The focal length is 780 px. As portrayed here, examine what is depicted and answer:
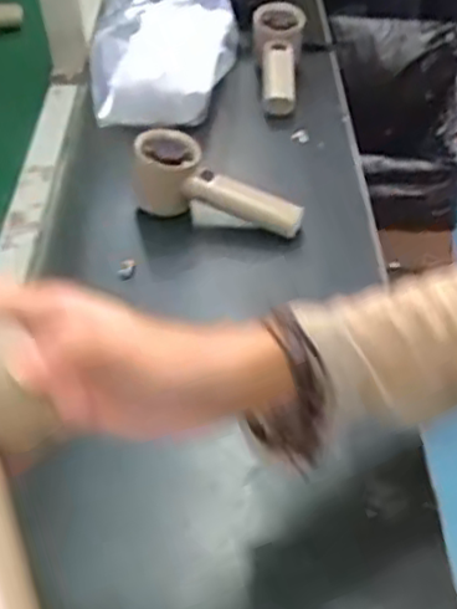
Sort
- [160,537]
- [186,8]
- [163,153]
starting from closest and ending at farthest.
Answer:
[160,537] < [163,153] < [186,8]

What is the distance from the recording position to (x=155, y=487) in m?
0.476

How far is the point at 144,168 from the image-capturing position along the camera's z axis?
0.699 metres

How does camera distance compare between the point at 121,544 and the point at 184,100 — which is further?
the point at 184,100

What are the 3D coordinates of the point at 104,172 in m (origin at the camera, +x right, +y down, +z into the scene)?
(-0.120, -0.127, 0.789)

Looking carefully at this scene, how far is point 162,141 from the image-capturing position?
71.9 cm

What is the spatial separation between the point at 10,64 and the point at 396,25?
69.4cm

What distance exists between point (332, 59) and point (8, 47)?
422 millimetres

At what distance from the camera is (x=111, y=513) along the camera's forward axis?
463mm

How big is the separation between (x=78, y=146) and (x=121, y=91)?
84 millimetres

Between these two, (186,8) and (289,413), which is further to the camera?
(186,8)

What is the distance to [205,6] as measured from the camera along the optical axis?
0.967 meters

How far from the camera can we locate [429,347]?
423mm

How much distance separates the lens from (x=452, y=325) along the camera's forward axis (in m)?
0.431

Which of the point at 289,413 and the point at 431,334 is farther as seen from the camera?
the point at 431,334

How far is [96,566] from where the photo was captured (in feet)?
1.503

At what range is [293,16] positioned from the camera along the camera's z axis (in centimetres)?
94.8

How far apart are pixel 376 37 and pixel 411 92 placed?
0.121 metres

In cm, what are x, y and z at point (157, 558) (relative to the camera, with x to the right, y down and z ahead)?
(-4.4, 15.7, 47.2)

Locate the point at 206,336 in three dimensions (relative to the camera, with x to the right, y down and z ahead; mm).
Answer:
(-10, 15, 363)

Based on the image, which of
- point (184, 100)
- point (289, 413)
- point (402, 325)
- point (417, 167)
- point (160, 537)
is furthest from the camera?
point (417, 167)

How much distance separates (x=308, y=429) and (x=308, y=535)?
0.143 meters

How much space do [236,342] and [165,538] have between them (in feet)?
0.566
